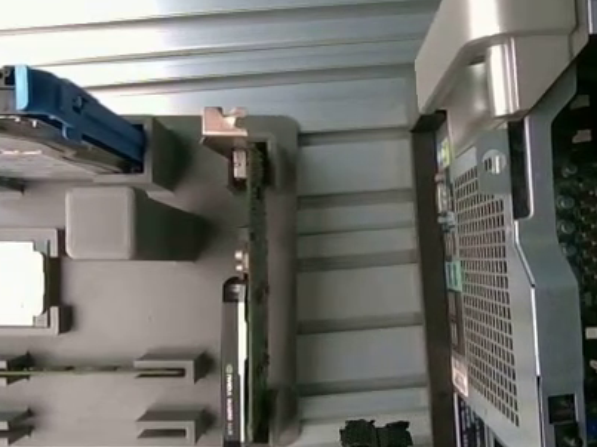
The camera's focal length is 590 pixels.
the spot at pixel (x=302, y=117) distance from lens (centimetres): 38
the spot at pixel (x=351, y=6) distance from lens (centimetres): 38
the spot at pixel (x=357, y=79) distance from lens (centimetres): 38
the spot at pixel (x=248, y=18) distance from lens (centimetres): 38
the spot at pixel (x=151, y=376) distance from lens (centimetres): 35
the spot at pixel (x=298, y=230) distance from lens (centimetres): 37
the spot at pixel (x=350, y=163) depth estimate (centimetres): 37
